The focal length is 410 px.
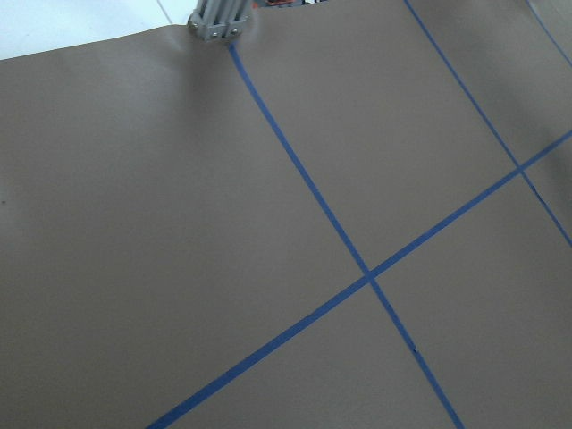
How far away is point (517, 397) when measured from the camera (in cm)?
50.9

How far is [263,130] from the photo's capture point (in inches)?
20.15

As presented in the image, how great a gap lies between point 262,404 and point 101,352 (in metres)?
0.156

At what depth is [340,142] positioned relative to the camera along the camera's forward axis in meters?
0.547

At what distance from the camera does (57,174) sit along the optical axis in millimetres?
407

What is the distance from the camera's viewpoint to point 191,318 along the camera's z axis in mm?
407

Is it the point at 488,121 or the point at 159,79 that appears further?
the point at 488,121

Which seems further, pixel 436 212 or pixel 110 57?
pixel 436 212

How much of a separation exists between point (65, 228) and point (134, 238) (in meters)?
0.062

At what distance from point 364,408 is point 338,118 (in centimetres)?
35.6

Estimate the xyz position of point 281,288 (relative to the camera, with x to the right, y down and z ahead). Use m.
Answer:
(-0.005, 0.078, 0.451)

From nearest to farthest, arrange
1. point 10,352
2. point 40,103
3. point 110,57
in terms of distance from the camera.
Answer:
point 10,352
point 40,103
point 110,57

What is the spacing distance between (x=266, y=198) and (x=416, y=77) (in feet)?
1.106

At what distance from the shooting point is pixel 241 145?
495mm

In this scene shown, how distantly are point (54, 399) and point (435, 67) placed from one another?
66.7 centimetres

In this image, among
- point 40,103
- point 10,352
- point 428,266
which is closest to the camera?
point 10,352

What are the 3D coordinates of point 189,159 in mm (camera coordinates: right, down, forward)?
(-108, -64, 465)

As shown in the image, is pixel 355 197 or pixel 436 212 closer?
pixel 355 197

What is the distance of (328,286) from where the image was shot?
0.471 meters

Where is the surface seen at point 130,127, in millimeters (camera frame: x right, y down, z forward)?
(-170, -97, 451)

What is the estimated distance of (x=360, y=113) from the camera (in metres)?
0.576

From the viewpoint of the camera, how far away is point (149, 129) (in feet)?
1.506

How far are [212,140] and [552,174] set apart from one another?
56.6 centimetres
